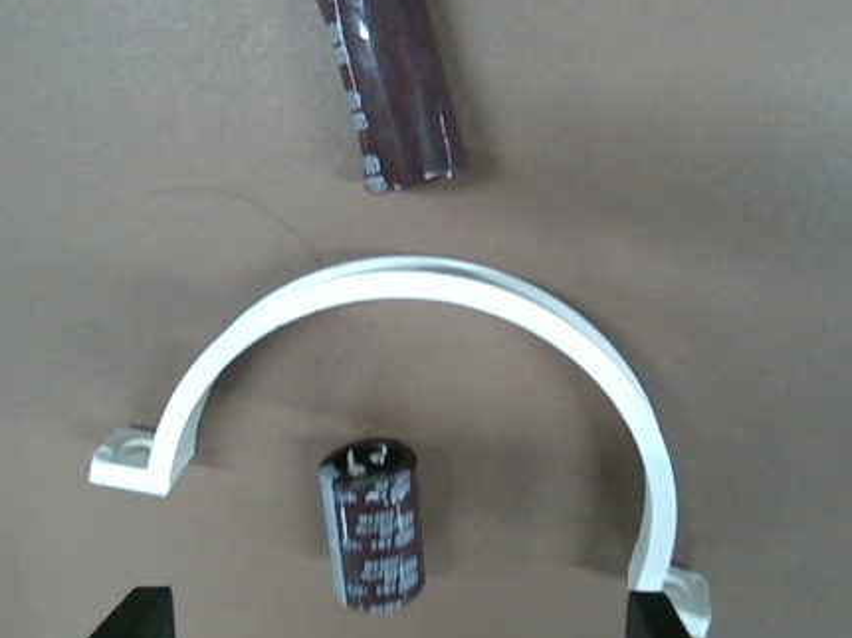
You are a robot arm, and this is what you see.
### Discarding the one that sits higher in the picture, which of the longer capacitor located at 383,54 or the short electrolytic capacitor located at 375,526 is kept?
the short electrolytic capacitor

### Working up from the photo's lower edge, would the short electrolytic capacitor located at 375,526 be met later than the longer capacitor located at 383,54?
no

